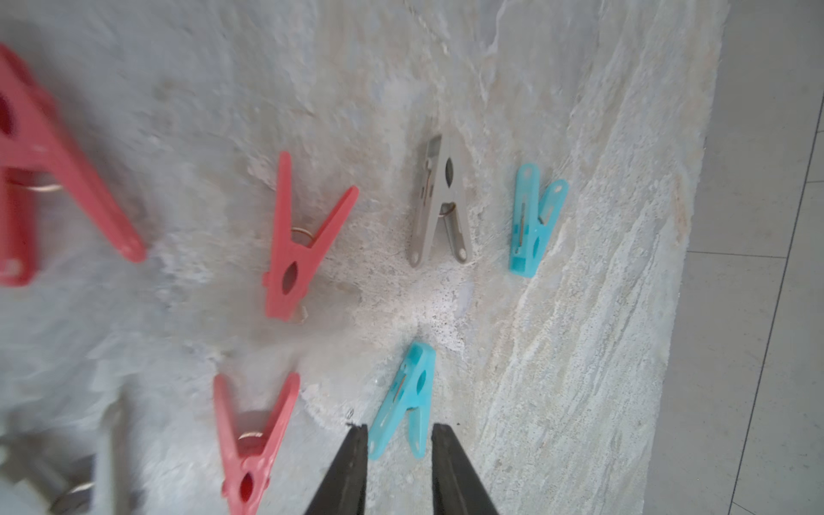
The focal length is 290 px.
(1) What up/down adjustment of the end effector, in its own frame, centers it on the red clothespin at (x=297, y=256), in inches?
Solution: 1.8 in up
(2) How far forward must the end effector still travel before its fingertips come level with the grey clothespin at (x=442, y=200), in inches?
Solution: 2.6 in
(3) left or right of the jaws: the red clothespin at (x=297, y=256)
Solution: left
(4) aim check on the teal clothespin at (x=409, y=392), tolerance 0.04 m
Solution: yes
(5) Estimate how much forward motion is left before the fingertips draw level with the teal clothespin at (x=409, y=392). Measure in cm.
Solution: 3.6 cm
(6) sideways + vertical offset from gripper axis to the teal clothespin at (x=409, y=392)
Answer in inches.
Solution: 0.2 in to the right and 0.8 in down
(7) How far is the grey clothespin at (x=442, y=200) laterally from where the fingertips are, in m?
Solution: 0.018 m to the right
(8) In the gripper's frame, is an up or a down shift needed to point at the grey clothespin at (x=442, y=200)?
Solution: up
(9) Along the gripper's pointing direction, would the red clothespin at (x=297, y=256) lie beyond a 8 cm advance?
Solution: no
